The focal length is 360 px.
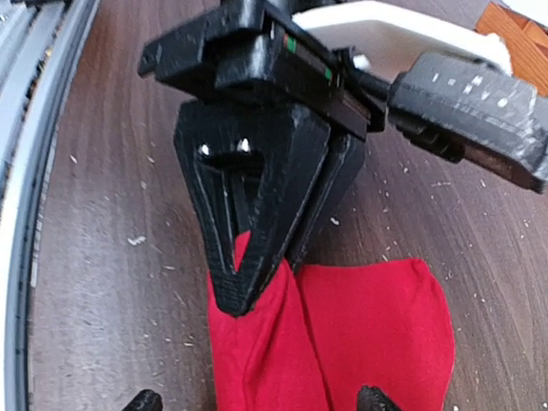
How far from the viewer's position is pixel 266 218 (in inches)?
4.78

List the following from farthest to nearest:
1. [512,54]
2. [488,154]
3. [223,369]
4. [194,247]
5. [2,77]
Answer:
[512,54], [2,77], [194,247], [223,369], [488,154]

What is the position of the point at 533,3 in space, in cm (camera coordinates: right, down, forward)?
(51.2, -39.6, 49.9)

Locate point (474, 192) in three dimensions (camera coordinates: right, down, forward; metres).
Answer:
(0.142, -0.010, 0.227)

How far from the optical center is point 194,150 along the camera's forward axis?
0.465ft

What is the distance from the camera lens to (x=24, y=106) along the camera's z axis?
7.60 inches

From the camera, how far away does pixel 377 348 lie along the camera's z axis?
0.151 metres

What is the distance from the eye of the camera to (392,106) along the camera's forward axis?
9.8 centimetres

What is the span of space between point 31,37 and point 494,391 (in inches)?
16.16

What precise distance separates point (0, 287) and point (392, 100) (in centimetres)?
18.1

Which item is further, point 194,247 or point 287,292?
point 194,247

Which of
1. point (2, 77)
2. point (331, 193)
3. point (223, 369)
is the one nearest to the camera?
point (223, 369)

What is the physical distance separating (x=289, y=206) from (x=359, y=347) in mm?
78

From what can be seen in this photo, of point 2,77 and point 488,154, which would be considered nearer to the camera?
point 488,154

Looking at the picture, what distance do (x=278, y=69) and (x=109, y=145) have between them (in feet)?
0.421

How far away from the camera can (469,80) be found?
0.270ft

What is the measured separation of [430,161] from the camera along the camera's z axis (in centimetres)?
23.1

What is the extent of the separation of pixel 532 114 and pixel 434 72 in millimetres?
30

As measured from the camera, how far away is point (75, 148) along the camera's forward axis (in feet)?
0.595

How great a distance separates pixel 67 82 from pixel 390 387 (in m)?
0.264

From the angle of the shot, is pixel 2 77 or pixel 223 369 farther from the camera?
pixel 2 77

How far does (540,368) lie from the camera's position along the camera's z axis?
0.166 metres

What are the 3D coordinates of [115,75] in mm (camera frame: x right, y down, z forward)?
(-107, -90, 217)
